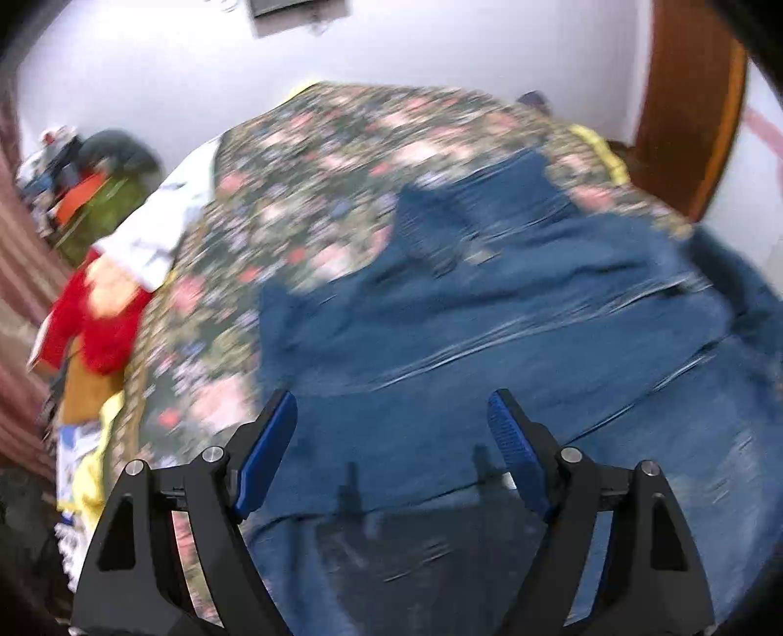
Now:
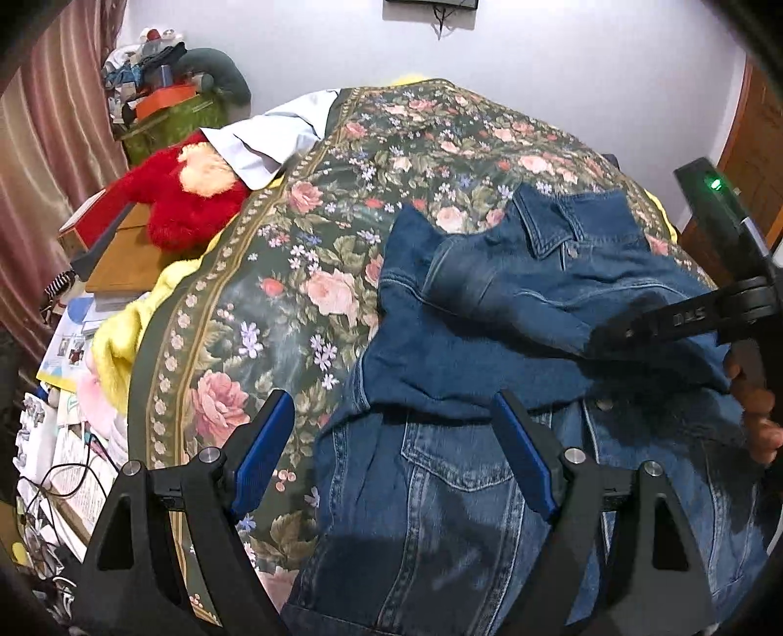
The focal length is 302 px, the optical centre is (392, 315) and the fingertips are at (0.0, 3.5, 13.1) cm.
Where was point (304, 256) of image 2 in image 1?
[189, 374]
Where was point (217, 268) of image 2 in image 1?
[129, 408]
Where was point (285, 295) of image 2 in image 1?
[182, 423]
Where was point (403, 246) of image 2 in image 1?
[268, 335]
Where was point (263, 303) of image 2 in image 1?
[168, 436]
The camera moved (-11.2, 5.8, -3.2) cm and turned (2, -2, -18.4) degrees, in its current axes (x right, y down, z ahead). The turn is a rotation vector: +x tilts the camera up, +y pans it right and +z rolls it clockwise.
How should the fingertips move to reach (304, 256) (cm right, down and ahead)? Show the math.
Same point in image 1: (189, 374)
Lens distortion: too large to triangulate
Estimated depth ~ 27.8 cm
Right of the camera ~ -8.5 cm
Down from the camera ~ -5.7 cm
From the fingertips = (right, down, depth) - fingertips = (-8.5, -5.7, 27.8) - (0.0, 3.5, 13.1) = (-8.5, -9.2, 14.7) cm
Would the fingertips close on that exact spot? no
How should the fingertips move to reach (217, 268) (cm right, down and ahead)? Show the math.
Same point in image 1: (129, 408)
Lens distortion: too large to triangulate
Estimated depth ~ 25.2 cm
Right of the camera ~ -16.8 cm
Down from the camera ~ -4.5 cm
From the fingertips = (right, down, depth) - fingertips = (-16.8, -4.5, 25.2) - (0.0, 3.5, 13.1) = (-16.8, -8.0, 12.1) cm
Would the fingertips close on that exact spot? no
